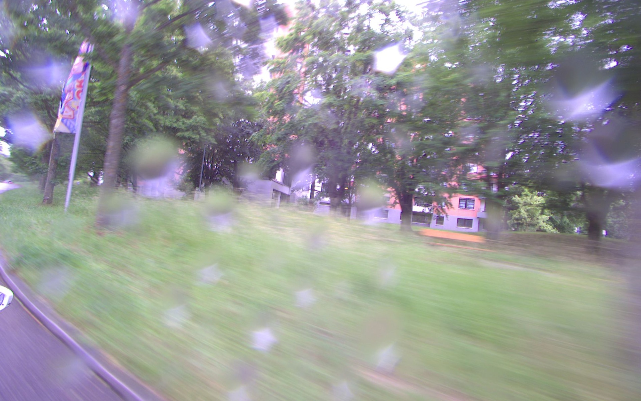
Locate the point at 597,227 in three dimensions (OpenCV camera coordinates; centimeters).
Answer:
(1633, 104, 1956)

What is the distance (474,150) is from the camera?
1496cm

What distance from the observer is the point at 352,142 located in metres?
18.7

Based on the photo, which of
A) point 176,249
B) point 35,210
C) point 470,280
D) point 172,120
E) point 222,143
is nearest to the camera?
point 470,280

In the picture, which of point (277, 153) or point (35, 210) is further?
point (277, 153)

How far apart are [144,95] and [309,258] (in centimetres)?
583

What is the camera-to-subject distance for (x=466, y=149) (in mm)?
14838

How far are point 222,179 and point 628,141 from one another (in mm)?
42337

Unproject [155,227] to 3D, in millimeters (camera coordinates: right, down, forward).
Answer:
(-4054, 414, 7997)

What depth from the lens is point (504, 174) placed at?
59.3ft

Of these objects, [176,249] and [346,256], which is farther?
[176,249]

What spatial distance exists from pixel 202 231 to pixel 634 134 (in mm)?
7363

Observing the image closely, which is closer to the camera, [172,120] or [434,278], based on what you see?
[434,278]

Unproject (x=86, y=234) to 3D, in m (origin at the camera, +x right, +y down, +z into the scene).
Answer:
(-5.14, 0.53, 7.20)

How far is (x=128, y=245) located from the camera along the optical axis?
22.6 ft

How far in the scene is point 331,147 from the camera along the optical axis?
75.8ft

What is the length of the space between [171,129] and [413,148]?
17.1m

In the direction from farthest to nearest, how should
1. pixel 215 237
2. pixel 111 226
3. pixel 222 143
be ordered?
pixel 222 143 → pixel 111 226 → pixel 215 237

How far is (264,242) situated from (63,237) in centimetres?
432

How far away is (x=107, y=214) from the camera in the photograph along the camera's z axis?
25.8 feet

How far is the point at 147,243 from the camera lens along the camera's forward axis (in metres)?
7.24

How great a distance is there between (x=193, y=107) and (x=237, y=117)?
1.88 metres

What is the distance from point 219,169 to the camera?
37063mm
